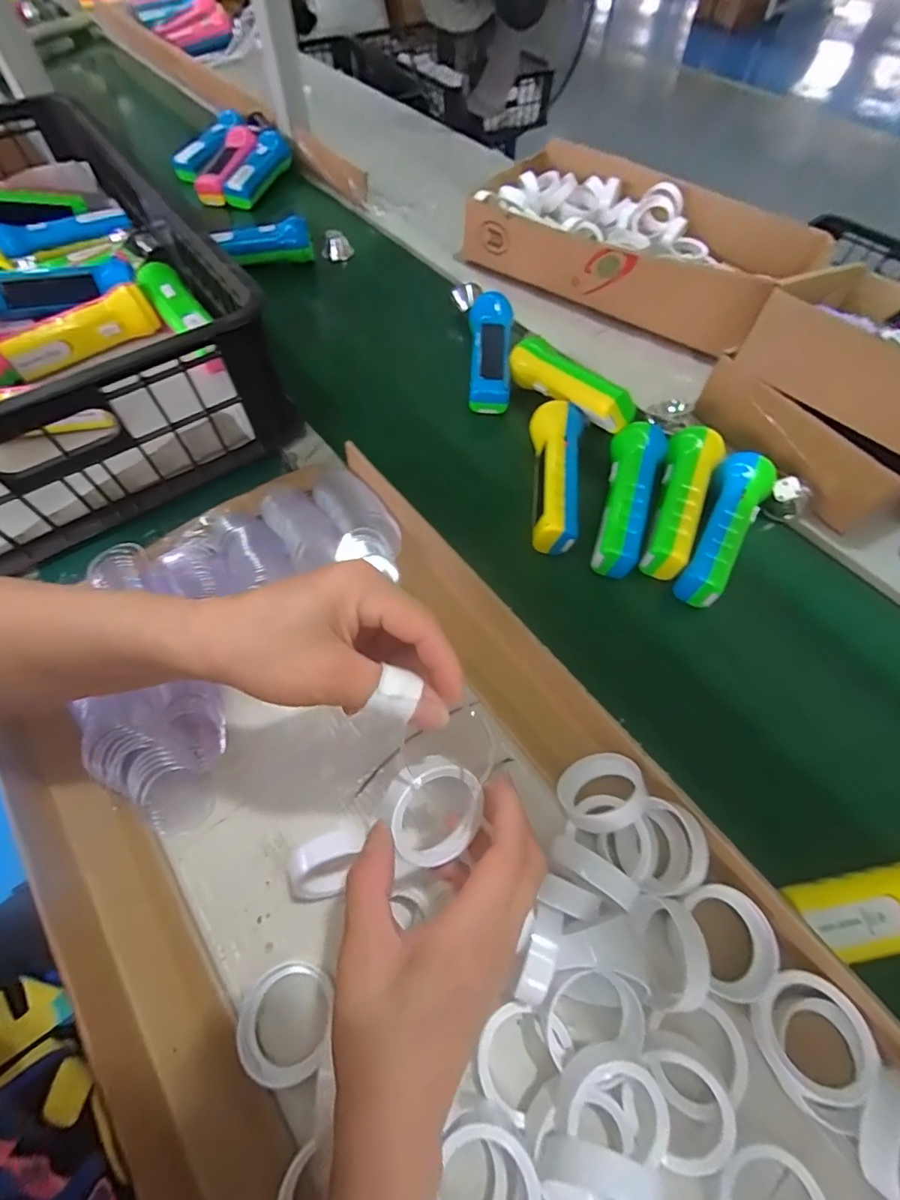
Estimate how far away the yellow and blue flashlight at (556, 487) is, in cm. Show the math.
Edge pixels: (556, 399), (556, 555)
Actual size ≈ 14.9 cm
Apparent size = 555 − 399 = 156 px
Focal length ≈ 490 px
Depth = focal length × actual size / apparent size = 490 × 14.9 / 156 = 46.8 cm
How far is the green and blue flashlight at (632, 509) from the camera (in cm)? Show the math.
Edge pixels: (645, 421), (605, 577)
Actual size ≈ 15.1 cm
Apparent size = √((645 − 605)² + (577 − 421)²) = 161 px
Depth = focal length × actual size / apparent size = 490 × 15.1 / 161 = 46.0 cm
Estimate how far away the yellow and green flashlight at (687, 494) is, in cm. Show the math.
Edge pixels: (704, 426), (651, 578)
Actual size ≈ 15.1 cm
Apparent size = √((704 − 651)² + (578 − 426)²) = 161 px
Depth = focal length × actual size / apparent size = 490 × 15.1 / 161 = 46.0 cm
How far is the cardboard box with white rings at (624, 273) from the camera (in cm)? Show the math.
Edge pixels: (472, 194), (767, 299)
Actual size ≈ 40.7 cm
Apparent size = √((767 − 472)² + (299 − 194)²) = 313 px
Depth = focal length × actual size / apparent size = 490 × 40.7 / 313 = 63.7 cm
